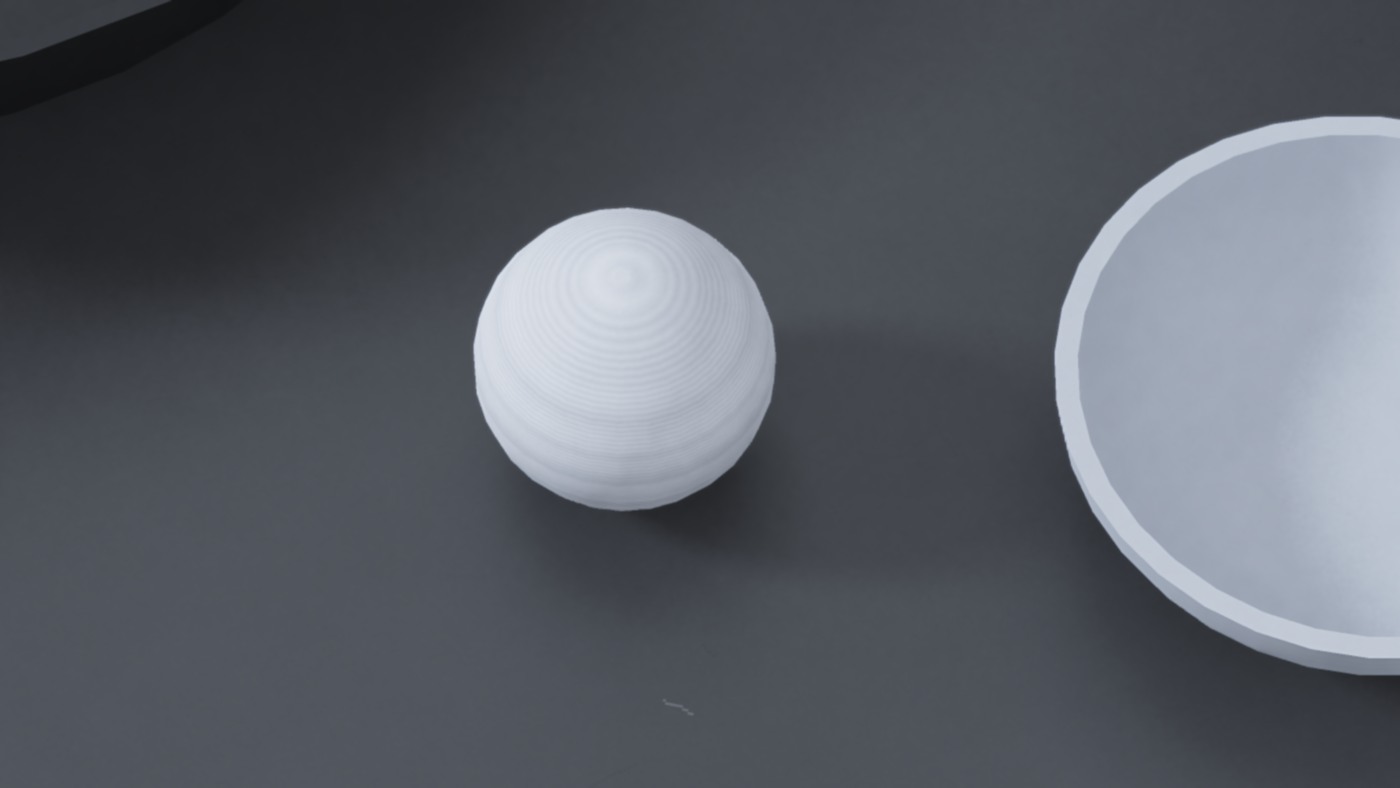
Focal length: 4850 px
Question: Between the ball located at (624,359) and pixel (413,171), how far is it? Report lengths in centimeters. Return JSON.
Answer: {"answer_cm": 7.2}

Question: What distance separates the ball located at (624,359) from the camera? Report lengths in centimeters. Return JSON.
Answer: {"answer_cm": 62.0}

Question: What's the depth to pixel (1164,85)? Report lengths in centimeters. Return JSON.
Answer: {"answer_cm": 68.8}

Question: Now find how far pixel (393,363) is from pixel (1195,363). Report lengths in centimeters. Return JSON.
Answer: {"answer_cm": 10.9}

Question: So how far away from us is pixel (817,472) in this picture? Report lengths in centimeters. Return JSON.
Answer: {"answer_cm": 65.4}

